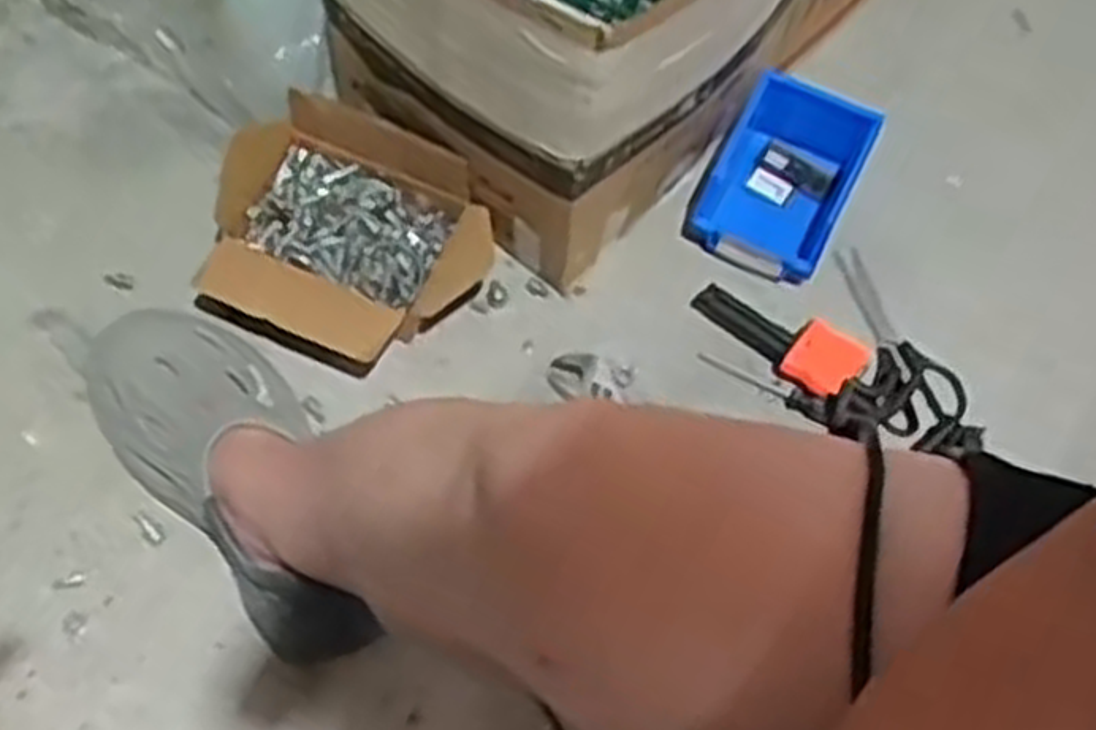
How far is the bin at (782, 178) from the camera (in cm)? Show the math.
Endpoints: (822, 89), (738, 266)
Real size ~ 15.6 cm
Size in pixels = sqrt((822 - 738)**2 + (266 - 89)**2) = 196 px
Focal length ~ 1250 px
Distance = focal length * real size / size in pixels = 1250 * 15.6 / 196 = 99.5 cm
